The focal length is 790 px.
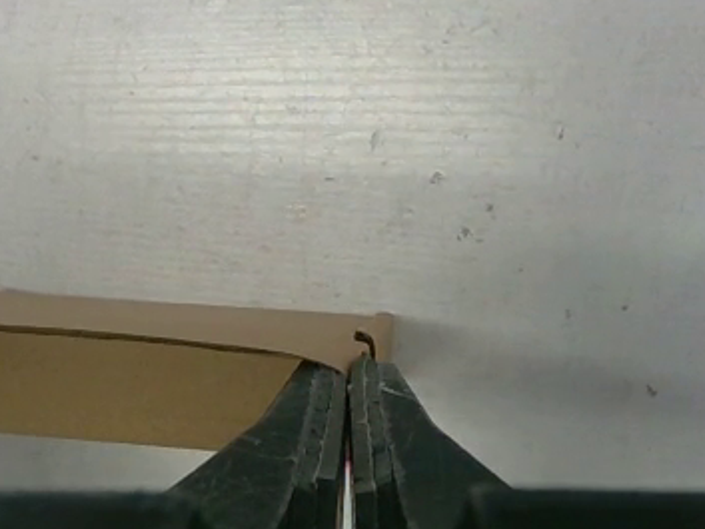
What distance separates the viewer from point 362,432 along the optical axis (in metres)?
0.10

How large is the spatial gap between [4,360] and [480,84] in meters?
0.15

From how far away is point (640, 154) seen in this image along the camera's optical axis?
8.84 inches

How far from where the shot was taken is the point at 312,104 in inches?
9.40

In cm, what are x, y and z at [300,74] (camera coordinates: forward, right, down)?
(23.9, -1.6, -5.8)

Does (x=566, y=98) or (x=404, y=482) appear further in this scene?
(x=566, y=98)

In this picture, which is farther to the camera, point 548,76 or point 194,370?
point 548,76

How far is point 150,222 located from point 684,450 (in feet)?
0.57

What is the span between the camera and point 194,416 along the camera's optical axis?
0.16m

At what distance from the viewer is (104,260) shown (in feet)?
0.83

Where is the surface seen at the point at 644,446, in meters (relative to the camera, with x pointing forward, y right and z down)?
(0.231, 0.085, 0.053)

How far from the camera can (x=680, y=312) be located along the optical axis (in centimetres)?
22.6

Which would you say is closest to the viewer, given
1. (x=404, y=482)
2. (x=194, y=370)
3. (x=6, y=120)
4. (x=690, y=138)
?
(x=404, y=482)

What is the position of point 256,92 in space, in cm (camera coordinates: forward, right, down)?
(24.1, -2.9, -5.3)

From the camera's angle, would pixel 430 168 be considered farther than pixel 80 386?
Yes

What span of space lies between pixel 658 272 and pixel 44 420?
16.7cm

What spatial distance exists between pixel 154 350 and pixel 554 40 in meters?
0.14

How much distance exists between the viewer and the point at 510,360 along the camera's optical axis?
0.23m

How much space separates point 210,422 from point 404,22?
0.441ft

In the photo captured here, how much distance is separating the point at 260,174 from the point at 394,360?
0.07 m

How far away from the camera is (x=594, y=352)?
0.23 metres

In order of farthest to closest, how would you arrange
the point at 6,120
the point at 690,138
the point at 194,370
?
the point at 6,120
the point at 690,138
the point at 194,370

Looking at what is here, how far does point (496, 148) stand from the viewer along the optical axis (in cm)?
23.1
